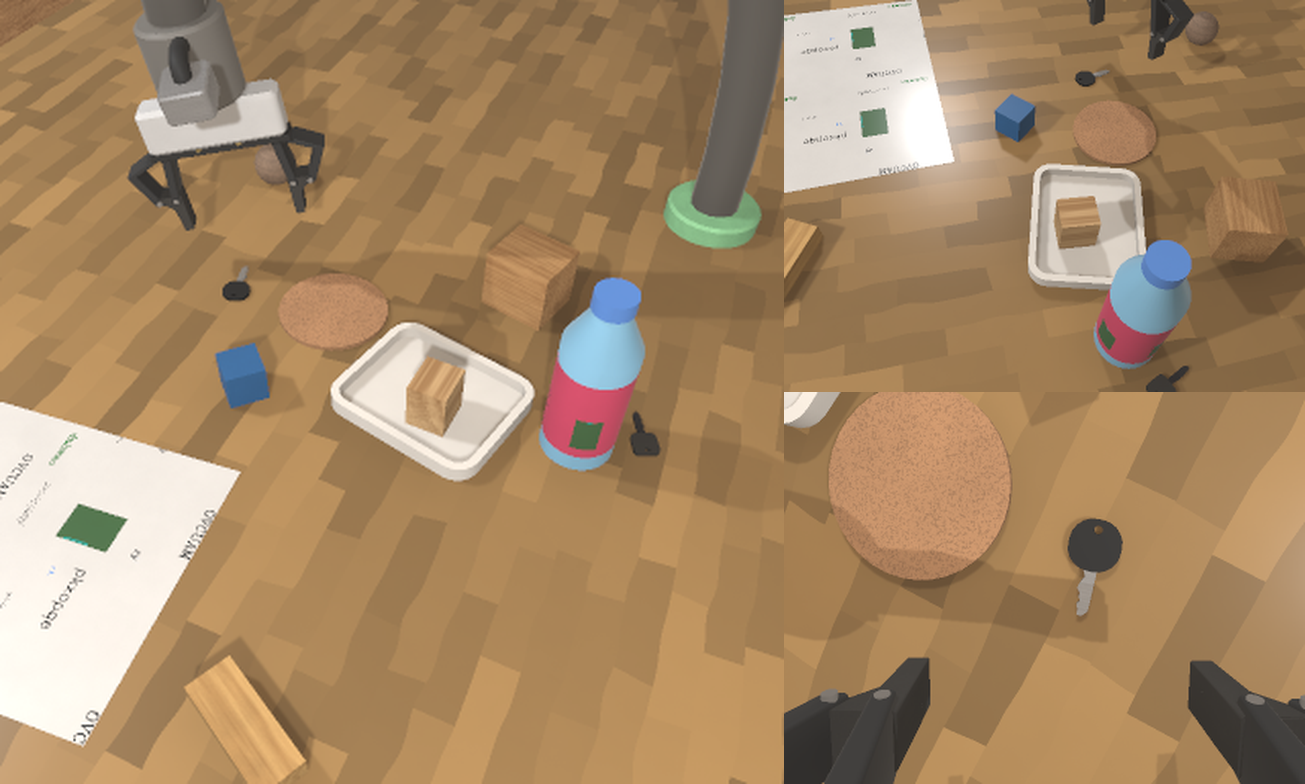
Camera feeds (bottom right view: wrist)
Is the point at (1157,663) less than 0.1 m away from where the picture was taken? nope
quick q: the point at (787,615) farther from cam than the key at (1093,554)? yep
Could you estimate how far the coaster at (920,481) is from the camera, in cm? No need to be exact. about 19 cm
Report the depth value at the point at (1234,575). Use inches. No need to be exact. about 7 in
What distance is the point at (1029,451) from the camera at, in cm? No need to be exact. about 18 cm
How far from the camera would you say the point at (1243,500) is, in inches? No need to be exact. about 7 in
